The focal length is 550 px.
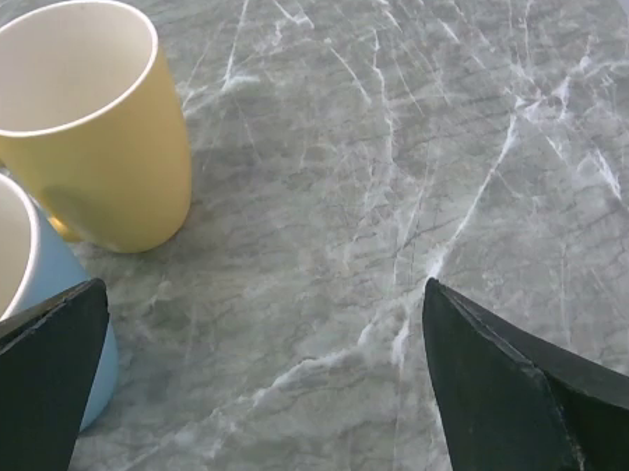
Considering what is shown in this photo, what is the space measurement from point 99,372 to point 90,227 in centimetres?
6.4

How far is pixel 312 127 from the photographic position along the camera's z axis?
12.55 inches

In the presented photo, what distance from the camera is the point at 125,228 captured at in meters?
0.249

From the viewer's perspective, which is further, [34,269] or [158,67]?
[158,67]

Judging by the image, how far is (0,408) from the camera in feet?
0.302

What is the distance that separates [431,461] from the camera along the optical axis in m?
0.220

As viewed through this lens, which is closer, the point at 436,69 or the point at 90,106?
the point at 90,106

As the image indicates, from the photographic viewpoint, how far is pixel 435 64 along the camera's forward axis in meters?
0.341

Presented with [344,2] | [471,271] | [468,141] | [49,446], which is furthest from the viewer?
[344,2]

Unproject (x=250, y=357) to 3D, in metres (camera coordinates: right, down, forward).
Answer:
(-0.029, 0.055, 0.246)

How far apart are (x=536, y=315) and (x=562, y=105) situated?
134 millimetres

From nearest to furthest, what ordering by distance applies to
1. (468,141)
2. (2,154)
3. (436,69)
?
(2,154)
(468,141)
(436,69)

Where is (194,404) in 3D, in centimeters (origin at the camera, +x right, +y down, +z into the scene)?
(-5.2, 7.3, 23.6)

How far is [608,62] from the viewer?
1.096ft

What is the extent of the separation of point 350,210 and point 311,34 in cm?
14.6

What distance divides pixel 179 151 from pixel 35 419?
0.520 ft

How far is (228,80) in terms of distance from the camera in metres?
0.345

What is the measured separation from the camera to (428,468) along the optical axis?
21.8 centimetres

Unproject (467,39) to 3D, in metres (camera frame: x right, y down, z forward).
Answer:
(0.097, -0.124, 0.352)

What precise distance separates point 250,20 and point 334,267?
0.671 feet

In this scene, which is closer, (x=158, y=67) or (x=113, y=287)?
(x=158, y=67)

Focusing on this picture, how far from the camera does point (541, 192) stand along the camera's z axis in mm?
286

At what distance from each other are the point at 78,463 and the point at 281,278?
0.391 ft
